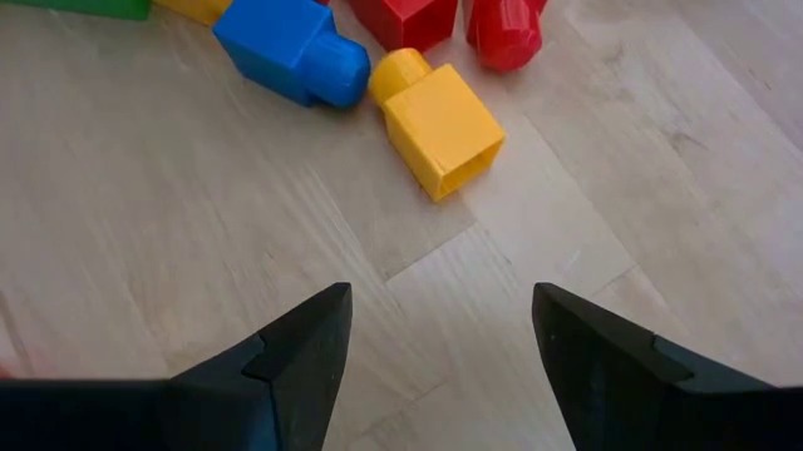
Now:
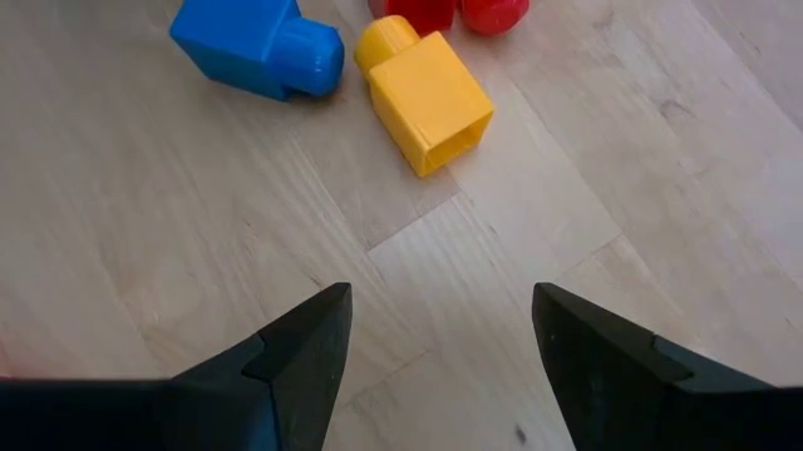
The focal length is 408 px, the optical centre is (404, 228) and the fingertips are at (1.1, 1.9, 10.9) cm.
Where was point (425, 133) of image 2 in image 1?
[440, 159]
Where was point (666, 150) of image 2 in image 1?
[679, 183]
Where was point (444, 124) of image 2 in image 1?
[459, 151]
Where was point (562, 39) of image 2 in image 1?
[574, 75]
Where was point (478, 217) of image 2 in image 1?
[494, 249]
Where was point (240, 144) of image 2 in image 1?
[264, 170]
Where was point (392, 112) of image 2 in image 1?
[406, 139]
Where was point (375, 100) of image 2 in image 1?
[390, 128]
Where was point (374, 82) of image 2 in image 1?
[389, 111]
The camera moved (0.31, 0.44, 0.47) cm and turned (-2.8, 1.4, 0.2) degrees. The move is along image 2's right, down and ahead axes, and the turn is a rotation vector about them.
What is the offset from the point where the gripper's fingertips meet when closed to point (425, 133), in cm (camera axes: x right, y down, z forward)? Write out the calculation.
In image 1: (440, 159)
Lens distortion: small, but the point shifts too little to triangulate reliably
Depth by eye ≈ 14.3 cm
Right of the camera = (x − centre x) × depth ÷ focal length = (425 − 404) × 14.3 ÷ 408 = 0.7 cm
Down from the camera = (y − centre y) × depth ÷ focal length = (133 − 228) × 14.3 ÷ 408 = -3.3 cm
From the fingertips = (right, down, depth) − fingertips = (0.7, -3.3, 14.3) − (1.1, 1.9, 10.9) = (-0.4, -5.2, 3.4) cm
Between the fingers? no
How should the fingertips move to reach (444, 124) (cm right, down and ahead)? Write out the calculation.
In image 1: (459, 151)
Lens distortion: small
Corrected for the turn = (459, 151) rotated by (2.8, -1.4, -0.2) degrees = (449, 130)
Disparity in y = 130 − 124 = 6 px, too small to triangulate
Depth by eye ≈ 14.3 cm
Right of the camera = (x − centre x) × depth ÷ focal length = (444 − 404) × 14.3 ÷ 408 = 1.4 cm
Down from the camera = (y − centre y) × depth ÷ focal length = (124 − 228) × 14.3 ÷ 408 = -3.6 cm
From the fingertips = (right, down, depth) − fingertips = (1.4, -3.6, 14.3) − (1.1, 1.9, 10.9) = (0.3, -5.5, 3.4) cm
Between the fingers? no
